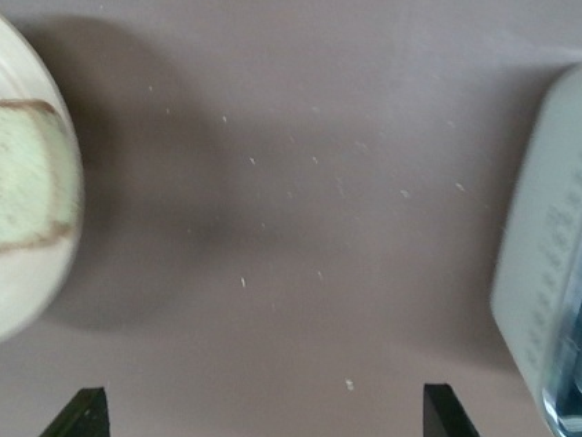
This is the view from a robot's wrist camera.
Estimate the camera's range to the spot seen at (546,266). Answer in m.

roughly 0.340 metres

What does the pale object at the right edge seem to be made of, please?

Plastic, by the look of it

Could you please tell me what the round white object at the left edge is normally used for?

Holding or serving food

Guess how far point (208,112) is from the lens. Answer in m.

roughly 0.485 metres

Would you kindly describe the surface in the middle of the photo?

A plain greyish-brown surface with small pale specks

